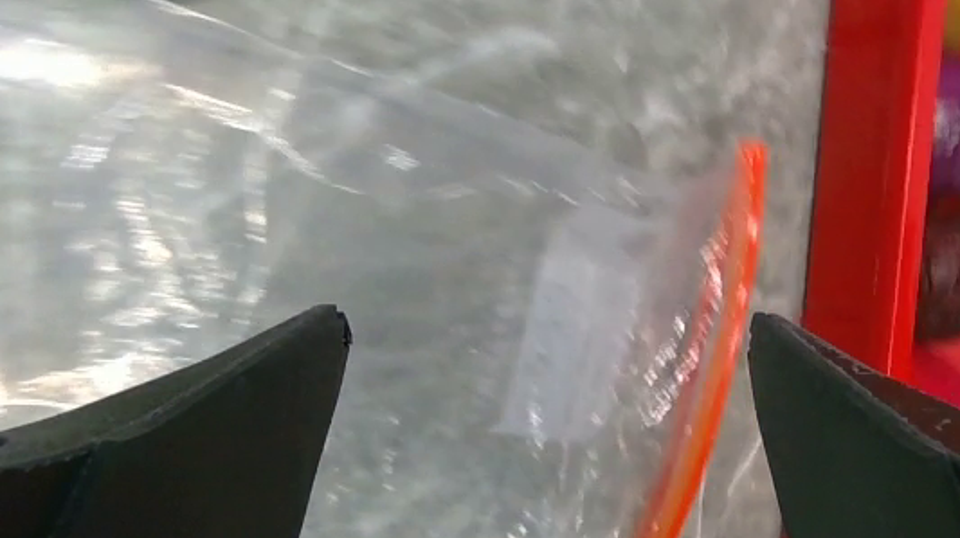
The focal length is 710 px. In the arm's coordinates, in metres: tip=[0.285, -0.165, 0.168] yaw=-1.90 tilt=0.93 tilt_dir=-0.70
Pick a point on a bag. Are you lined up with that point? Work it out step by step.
Bag: pixel (451, 292)
Going straight down, the gripper lands at: (397, 269)
Offset right in the image ≈ 0.023 m
Offset up in the image ≈ -0.010 m
Image right, in the arm's axes = (cos(yaw), sin(yaw)) = (cos(-1.90), sin(-1.90)) = (-0.323, -0.946)
Image up, in the arm's axes = (-sin(yaw), cos(yaw)) = (0.946, -0.323)
Move = offset right × image right + offset up × image up = 0.023 × (-0.323, -0.946) + (-0.010) × (0.946, -0.323) = (-0.017, -0.019) m
New position = tip + move = (0.285, -0.165) + (-0.017, -0.019) = (0.268, -0.184) m
Length of the move = √((-0.017)² + (-0.019)²) = 0.025 m
Lined up (within 0.02 m)? 0.025 ≥ 0.02, so no
